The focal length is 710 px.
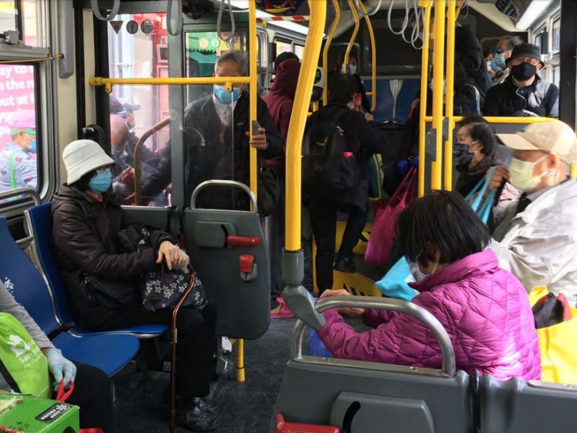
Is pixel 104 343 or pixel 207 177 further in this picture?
pixel 207 177

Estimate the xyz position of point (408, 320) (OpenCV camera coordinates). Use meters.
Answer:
(0.28, 0.24, 1.68)

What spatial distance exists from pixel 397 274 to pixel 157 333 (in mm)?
1007

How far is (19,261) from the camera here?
109 inches

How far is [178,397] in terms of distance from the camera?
304 cm

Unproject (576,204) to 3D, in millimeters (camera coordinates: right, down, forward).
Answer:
(1097, -45, 2738)

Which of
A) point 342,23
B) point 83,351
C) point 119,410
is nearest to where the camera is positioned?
point 83,351

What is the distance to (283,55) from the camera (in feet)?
15.9

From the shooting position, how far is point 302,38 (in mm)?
6755

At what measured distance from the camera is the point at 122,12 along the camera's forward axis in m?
3.63

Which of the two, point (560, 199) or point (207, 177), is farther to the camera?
point (207, 177)

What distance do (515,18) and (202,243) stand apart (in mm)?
4239

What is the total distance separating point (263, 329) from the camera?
3.47 m

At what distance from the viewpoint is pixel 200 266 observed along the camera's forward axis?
348cm

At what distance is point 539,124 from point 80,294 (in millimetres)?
2024

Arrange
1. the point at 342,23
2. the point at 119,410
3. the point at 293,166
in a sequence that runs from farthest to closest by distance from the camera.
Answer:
the point at 342,23, the point at 119,410, the point at 293,166

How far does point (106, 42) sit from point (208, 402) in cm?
194

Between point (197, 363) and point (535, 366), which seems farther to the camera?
point (197, 363)

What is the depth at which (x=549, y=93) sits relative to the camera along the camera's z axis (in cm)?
455

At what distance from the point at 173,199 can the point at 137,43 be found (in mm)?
845

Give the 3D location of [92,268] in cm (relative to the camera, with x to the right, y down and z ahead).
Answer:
(-81, 21, 288)

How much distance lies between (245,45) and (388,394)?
2672 mm

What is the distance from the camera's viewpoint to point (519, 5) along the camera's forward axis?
5.87m
